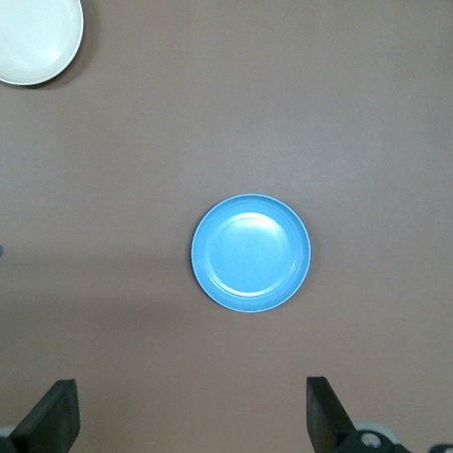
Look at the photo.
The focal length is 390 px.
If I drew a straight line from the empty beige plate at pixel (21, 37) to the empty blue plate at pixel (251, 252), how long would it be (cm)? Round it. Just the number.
51
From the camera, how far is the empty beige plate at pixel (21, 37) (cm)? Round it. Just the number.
62
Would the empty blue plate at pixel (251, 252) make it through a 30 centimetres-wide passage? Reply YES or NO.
YES
